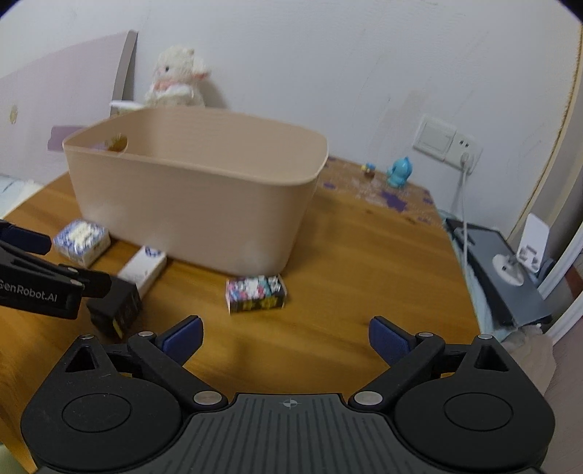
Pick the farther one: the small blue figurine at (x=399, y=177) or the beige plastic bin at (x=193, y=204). small blue figurine
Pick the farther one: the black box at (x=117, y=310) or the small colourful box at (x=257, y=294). small colourful box
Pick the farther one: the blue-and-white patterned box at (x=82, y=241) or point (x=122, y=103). point (x=122, y=103)
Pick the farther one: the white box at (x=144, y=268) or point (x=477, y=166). point (x=477, y=166)
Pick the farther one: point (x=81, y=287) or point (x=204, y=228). point (x=204, y=228)
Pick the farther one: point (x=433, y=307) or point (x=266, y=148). point (x=266, y=148)
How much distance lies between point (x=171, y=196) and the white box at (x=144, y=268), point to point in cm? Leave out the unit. 8.1
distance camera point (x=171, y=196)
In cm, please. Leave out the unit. 20.7
